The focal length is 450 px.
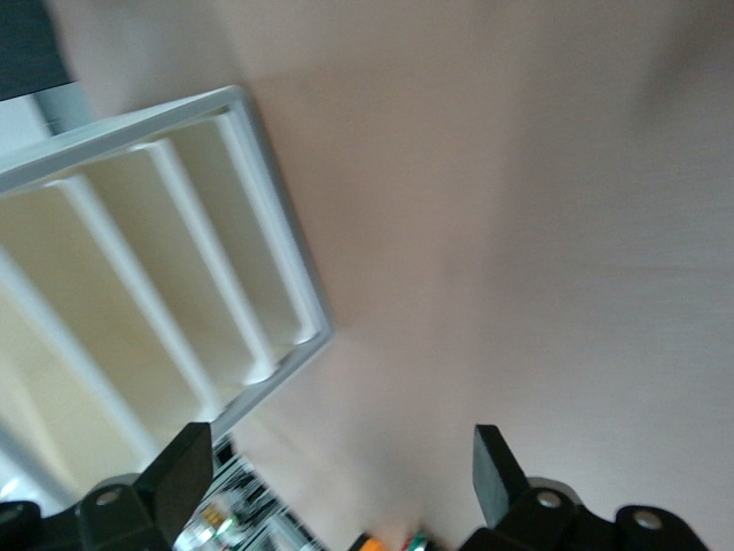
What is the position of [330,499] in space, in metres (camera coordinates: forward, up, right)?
(0.941, -0.467, -0.085)

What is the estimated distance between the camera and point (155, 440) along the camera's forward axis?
391 mm

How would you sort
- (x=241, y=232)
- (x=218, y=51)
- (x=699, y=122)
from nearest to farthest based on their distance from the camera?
(x=699, y=122) < (x=218, y=51) < (x=241, y=232)

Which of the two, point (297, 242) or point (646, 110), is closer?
point (646, 110)

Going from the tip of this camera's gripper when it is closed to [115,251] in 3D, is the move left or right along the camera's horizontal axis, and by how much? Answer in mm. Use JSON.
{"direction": "left", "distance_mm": 185}

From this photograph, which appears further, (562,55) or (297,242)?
(297,242)

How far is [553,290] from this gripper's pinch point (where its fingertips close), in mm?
178

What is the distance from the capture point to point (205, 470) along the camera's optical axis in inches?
5.74

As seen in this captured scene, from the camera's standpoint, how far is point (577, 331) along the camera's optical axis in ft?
0.93

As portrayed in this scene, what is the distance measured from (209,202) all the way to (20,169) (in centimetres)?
14.2

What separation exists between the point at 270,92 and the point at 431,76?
0.16 metres

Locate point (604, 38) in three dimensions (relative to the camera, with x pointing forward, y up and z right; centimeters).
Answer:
(19.0, 10.5, 10.1)

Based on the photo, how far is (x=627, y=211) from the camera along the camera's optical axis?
222 mm

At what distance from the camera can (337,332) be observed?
506 millimetres

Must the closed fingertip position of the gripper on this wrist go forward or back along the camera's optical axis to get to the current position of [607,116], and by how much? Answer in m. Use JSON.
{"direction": "forward", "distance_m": 0.042}

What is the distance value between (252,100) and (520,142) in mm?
246

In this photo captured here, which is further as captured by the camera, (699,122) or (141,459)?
(141,459)

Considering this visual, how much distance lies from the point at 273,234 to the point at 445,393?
0.23 m

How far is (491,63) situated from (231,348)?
34.5 centimetres

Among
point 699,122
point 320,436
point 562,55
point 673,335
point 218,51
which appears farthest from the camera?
point 320,436

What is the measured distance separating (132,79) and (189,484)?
0.54 m

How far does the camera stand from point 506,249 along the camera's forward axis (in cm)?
28.6

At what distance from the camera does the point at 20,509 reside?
0.10m

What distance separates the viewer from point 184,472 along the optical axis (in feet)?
0.42

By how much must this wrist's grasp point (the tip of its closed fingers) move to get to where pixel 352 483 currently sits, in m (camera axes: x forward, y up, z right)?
(0.616, -0.296, -0.021)

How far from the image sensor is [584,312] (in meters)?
0.27

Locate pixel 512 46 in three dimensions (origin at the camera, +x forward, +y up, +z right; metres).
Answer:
(0.218, 0.116, 0.070)
